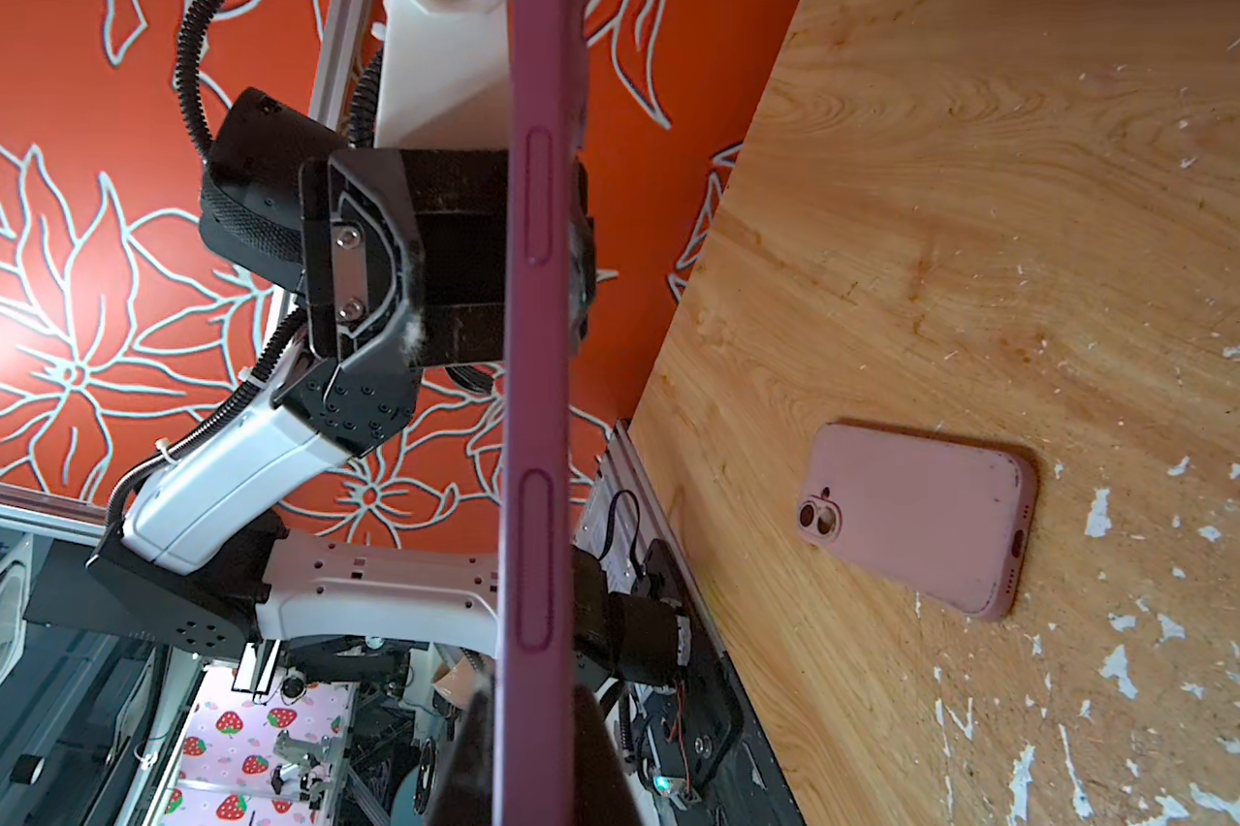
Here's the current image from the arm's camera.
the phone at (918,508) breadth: 7 cm
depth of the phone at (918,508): 35 cm
